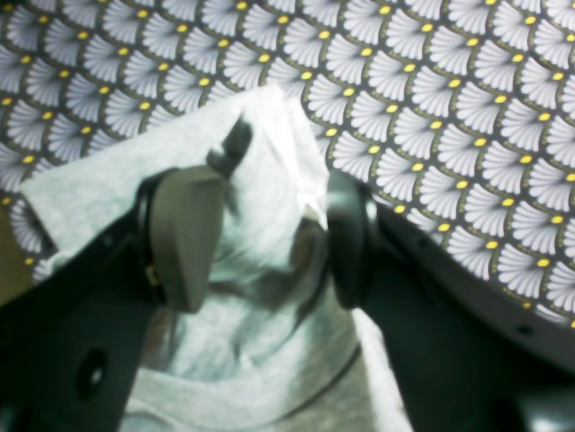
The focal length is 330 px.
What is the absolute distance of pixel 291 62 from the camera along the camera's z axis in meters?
0.197

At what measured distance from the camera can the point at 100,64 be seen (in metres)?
0.191

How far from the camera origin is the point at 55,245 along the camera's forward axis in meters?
0.182

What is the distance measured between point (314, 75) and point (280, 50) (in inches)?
1.00

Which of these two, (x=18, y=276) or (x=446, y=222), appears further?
(x=18, y=276)

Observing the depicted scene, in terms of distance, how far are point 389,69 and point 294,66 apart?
5.7 centimetres

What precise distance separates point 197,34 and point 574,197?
0.241 meters

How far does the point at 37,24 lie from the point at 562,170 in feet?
1.070

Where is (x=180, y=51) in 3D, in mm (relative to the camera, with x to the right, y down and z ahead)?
(-65, -99, 193)

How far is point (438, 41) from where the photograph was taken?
0.660ft

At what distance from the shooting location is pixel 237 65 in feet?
0.639

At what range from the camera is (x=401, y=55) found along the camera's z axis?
7.87 inches

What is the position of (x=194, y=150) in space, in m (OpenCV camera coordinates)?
(-0.048, -0.034, 0.168)

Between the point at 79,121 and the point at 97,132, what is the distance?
0.042ft

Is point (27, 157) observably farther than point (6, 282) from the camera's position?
No

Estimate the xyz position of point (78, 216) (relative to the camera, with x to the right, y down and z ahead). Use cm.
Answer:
(-11.2, 0.0, 16.8)

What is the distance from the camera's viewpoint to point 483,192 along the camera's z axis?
19.7 centimetres

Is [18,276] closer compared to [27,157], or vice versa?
[27,157]

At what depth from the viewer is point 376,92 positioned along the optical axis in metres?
0.198

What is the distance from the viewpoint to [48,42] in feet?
0.624

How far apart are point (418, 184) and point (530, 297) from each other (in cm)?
8.9
